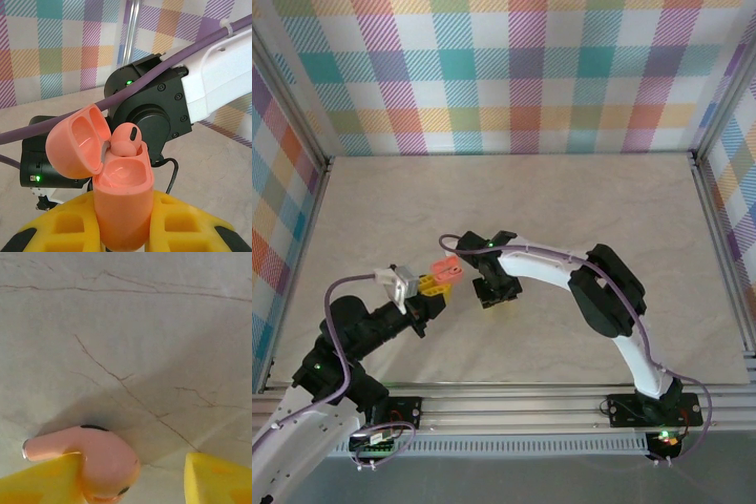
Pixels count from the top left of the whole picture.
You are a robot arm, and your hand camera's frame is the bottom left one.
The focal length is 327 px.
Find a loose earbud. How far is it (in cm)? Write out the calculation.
Location: (91, 462)
Opposite edges: (52, 432), (128, 488)
Span in the image = sqrt((128 - 52)**2 + (488 - 432)**2) = 94 px
Real span ~ 2.5 cm
Depth = focal length * real span / span in the image = 327 * 2.5 / 94 = 8.7 cm
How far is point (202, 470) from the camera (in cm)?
7.8
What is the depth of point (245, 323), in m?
0.07
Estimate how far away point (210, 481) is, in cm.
7.2
